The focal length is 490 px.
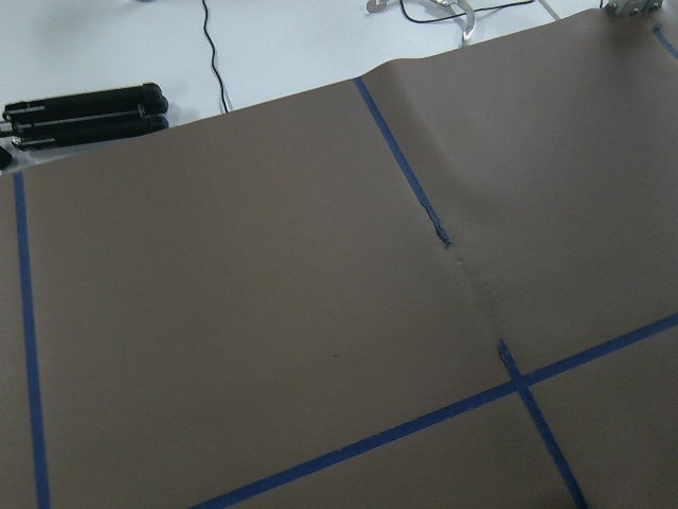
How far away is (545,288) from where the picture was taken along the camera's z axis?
1.551 feet

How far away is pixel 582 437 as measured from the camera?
41.4cm

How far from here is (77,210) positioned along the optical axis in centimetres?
51.0

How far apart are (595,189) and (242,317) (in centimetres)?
39.0

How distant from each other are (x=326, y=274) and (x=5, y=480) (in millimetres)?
318

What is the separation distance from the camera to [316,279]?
1.563 feet

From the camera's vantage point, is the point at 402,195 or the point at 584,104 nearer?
the point at 402,195

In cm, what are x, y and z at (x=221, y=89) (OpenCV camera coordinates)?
(-17.0, -24.3, 71.5)

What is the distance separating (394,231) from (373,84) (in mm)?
200

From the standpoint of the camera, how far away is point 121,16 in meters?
0.79

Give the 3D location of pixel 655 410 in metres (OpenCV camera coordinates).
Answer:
(0.272, 0.132, 0.423)

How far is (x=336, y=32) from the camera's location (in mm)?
766

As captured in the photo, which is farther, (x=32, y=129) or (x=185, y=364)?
(x=32, y=129)

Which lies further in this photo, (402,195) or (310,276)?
(402,195)

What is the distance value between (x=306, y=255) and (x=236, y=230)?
0.08 m

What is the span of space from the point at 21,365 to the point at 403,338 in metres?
0.34

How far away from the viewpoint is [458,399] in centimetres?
42.7

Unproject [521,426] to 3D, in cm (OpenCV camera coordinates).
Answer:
(15.4, 14.3, 41.7)

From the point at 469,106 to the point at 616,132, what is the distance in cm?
16.6

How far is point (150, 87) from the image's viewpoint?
65.8cm

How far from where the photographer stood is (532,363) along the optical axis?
44.2 centimetres

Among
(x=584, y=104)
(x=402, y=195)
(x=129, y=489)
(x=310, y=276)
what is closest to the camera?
(x=129, y=489)

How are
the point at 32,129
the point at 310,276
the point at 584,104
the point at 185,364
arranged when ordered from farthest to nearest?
1. the point at 32,129
2. the point at 584,104
3. the point at 310,276
4. the point at 185,364
